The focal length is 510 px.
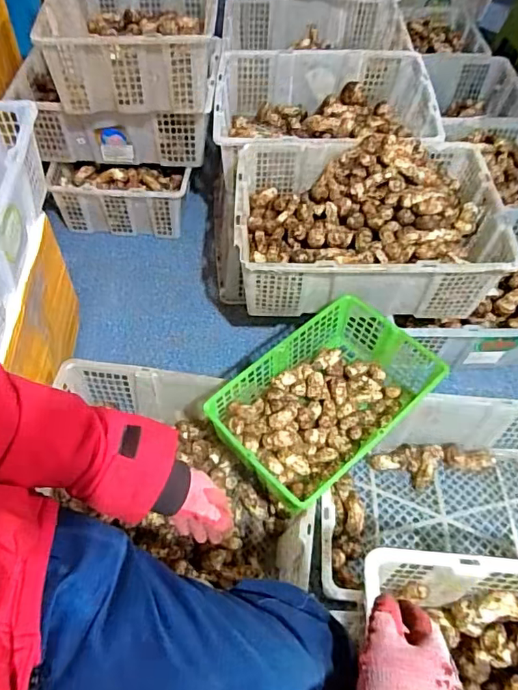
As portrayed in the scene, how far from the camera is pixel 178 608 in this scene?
40.1 centimetres

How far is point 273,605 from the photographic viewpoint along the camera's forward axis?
0.452 m

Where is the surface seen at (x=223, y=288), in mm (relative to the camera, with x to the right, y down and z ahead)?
(-89, -134, 1211)

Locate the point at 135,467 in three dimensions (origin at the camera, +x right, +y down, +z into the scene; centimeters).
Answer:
(-12.1, 11.9, 48.4)

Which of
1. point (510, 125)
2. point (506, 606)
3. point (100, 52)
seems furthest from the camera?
point (510, 125)

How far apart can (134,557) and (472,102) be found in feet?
5.699

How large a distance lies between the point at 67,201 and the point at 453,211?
0.867 m

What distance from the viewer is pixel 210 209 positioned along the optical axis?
4.760ft

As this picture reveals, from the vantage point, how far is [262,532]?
2.952 ft

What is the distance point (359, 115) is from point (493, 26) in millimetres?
1314

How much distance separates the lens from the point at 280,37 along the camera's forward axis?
1.522 m

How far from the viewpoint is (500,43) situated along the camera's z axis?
6.236 ft

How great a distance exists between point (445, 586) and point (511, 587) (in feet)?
0.269

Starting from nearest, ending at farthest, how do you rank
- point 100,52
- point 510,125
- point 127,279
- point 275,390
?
point 275,390 < point 100,52 < point 127,279 < point 510,125

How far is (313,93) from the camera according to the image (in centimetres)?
129.2

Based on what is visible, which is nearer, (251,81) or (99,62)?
(99,62)

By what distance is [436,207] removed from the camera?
0.954m

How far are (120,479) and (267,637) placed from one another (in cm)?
18.9

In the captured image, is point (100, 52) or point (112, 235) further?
point (112, 235)

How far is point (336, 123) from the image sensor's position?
1228 mm

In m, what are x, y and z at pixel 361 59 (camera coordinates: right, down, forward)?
(0.236, -0.675, 1.243)

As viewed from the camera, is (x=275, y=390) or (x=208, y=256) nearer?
(x=275, y=390)

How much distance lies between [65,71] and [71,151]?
22.0cm
